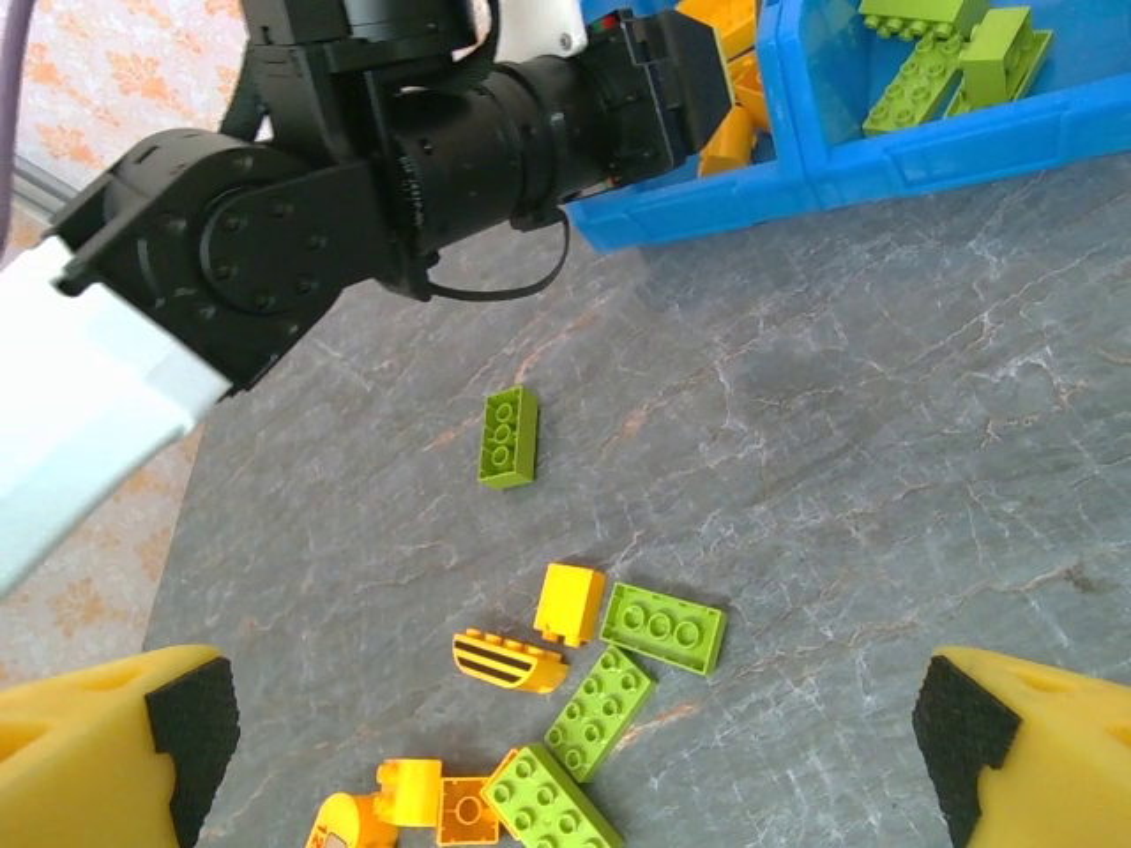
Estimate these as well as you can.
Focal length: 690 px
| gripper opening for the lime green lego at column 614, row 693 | 3 centimetres |
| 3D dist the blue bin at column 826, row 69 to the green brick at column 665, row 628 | 30 centimetres |
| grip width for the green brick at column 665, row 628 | 3 centimetres |
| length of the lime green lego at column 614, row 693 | 6 centimetres |
